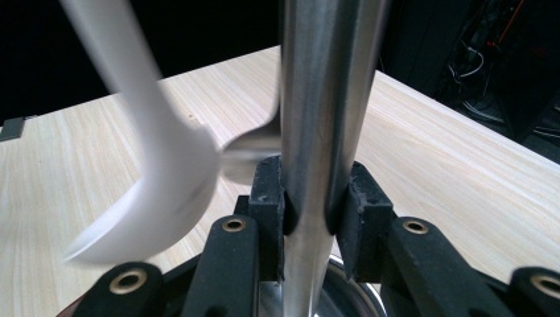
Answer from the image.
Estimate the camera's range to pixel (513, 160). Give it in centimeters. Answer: Its depth is about 34cm.
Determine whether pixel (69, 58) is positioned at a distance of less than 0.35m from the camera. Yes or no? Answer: no
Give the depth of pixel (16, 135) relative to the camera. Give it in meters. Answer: I'd say 0.36m.
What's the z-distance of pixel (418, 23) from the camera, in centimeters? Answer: It's about 116cm away.
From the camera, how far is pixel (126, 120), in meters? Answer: 0.38m from the camera.
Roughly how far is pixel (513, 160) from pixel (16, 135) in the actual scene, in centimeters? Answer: ~61cm
